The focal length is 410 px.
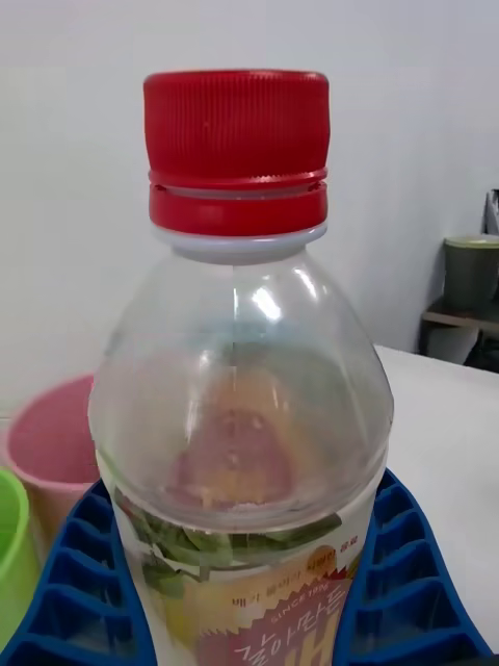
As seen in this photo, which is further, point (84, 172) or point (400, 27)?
point (400, 27)

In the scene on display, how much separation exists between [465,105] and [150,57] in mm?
1299

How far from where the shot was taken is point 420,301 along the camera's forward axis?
55.07 inches

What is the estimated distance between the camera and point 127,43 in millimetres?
395

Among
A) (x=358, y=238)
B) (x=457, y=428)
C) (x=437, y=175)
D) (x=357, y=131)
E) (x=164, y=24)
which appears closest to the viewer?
(x=164, y=24)

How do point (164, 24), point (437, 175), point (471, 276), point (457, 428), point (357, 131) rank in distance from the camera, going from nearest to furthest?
point (164, 24) → point (457, 428) → point (357, 131) → point (437, 175) → point (471, 276)

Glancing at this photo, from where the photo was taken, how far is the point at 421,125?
3.460 feet

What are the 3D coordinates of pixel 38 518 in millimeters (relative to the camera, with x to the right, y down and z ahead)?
(-140, 123, 272)

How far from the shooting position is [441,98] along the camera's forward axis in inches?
44.34

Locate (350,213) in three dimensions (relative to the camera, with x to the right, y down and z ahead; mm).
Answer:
(213, -251, 844)

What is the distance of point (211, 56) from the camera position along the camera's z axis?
0.476m

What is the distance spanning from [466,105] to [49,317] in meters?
1.499

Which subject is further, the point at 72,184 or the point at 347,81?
the point at 347,81

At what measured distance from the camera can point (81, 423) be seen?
382 mm

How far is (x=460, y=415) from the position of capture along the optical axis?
68.1 centimetres

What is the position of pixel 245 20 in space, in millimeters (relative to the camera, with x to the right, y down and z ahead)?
(-3, -392, 505)

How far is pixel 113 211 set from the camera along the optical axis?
42.4 centimetres

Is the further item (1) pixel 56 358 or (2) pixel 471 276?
(2) pixel 471 276

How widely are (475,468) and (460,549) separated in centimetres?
15.2

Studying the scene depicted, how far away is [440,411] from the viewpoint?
69.6 cm

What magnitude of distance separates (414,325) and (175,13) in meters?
1.212

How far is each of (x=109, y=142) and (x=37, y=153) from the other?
0.074 m

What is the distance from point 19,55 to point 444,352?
1741mm
